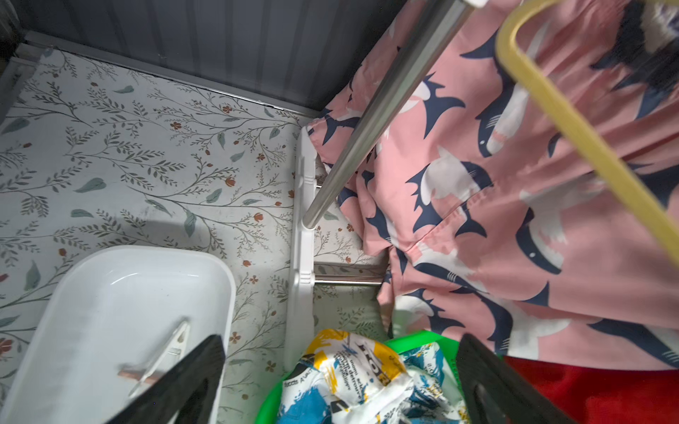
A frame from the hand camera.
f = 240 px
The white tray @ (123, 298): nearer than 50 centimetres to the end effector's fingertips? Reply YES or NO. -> YES
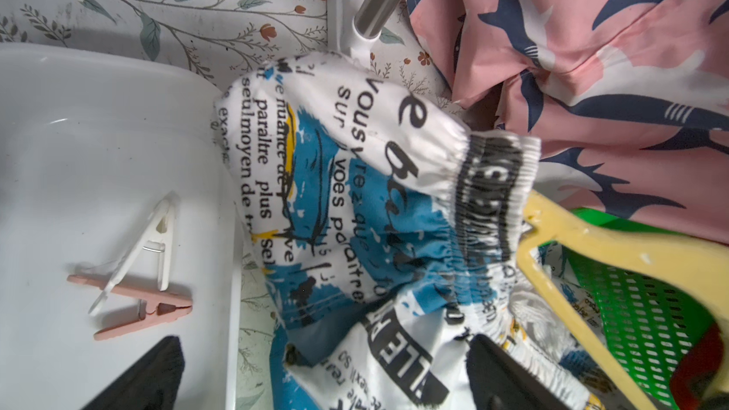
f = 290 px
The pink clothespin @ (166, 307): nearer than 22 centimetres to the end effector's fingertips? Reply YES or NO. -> YES
